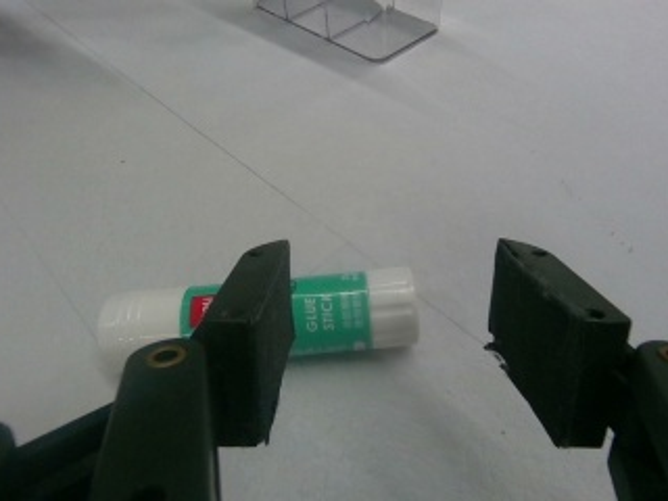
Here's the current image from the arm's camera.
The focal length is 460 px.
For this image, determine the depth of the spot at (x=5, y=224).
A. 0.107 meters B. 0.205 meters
B. 0.205 meters
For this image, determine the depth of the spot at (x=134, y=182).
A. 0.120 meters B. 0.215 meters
B. 0.215 meters
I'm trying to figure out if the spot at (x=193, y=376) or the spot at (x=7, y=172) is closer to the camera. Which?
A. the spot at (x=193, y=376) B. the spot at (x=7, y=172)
A. the spot at (x=193, y=376)
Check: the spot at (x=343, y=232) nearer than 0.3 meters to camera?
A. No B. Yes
B. Yes
